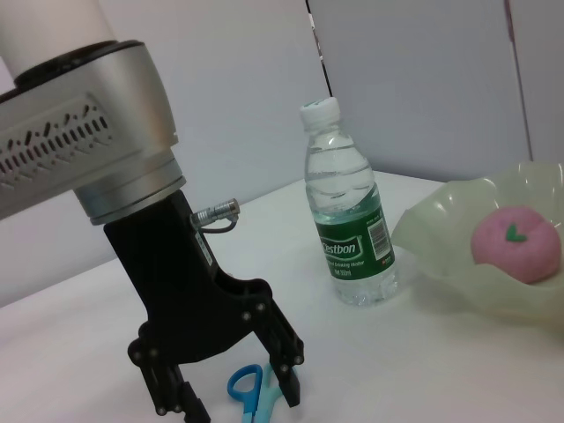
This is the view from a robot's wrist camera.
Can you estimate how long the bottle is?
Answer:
7.0 in.
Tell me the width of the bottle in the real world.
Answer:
2.3 in.
